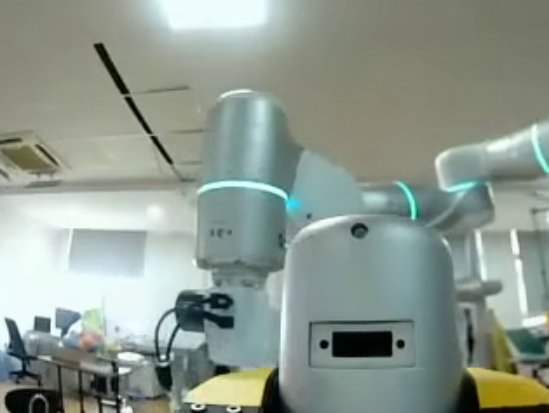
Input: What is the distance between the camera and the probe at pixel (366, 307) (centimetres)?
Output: Approximately 8.0 centimetres.
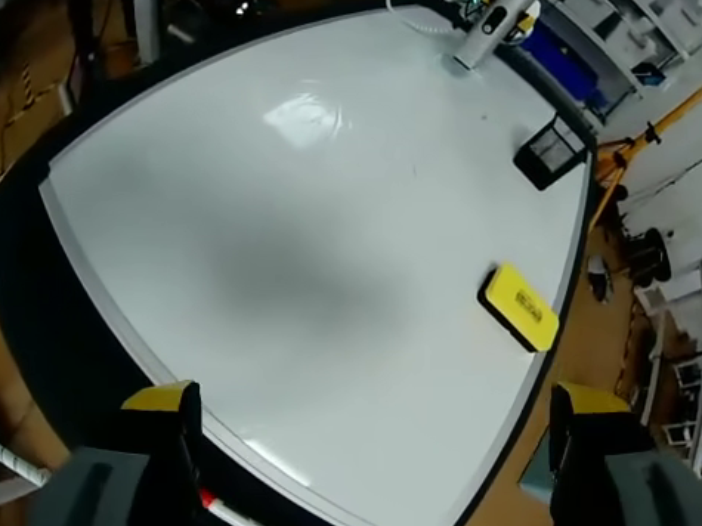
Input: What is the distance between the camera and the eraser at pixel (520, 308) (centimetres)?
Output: Approximately 30.1 centimetres.
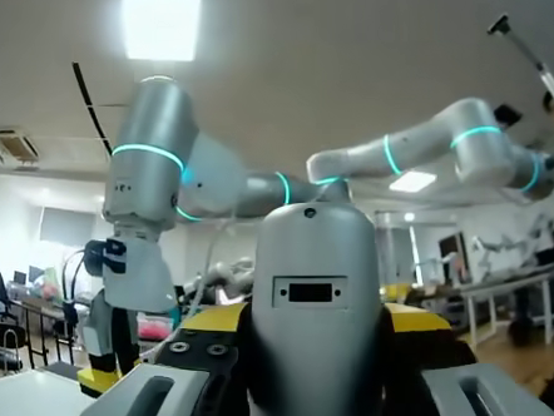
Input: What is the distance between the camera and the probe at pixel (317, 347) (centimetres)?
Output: Approximately 7.6 centimetres.
